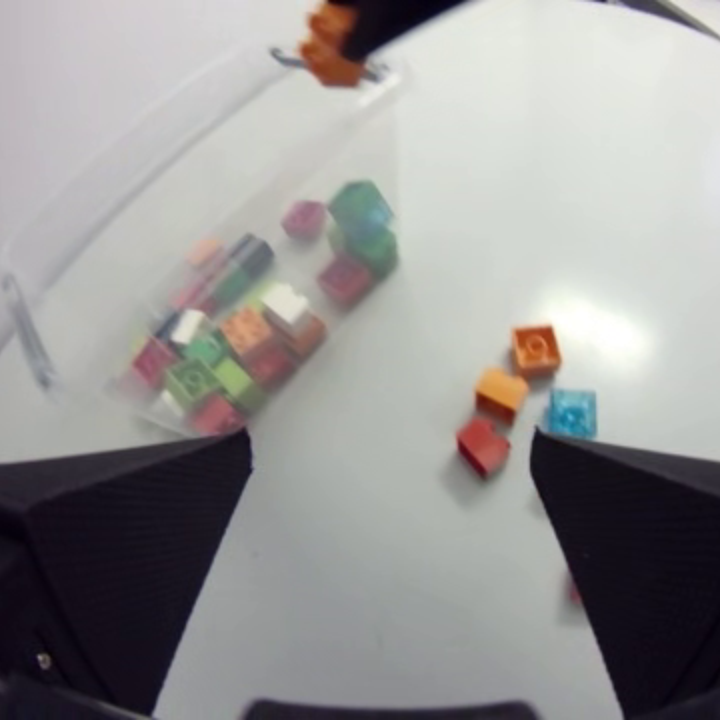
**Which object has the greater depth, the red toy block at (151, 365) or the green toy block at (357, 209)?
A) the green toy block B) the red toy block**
A) the green toy block

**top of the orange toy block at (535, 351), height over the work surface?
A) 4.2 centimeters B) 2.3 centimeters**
B) 2.3 centimeters

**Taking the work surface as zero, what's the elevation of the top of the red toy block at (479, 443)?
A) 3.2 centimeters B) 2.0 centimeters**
A) 3.2 centimeters

